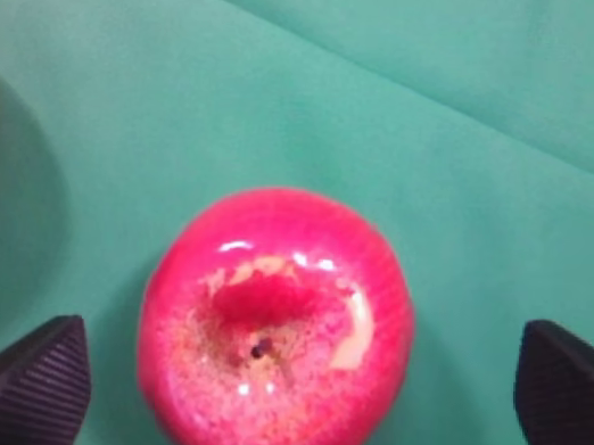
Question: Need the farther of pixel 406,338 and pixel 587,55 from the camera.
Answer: pixel 587,55

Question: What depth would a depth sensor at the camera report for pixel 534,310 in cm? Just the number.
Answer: 20.0

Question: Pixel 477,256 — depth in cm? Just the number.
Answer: 20.0

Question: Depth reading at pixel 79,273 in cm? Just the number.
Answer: 19.9

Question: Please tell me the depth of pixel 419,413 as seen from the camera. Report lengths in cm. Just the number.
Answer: 20.0

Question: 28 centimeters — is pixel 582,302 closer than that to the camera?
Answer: yes

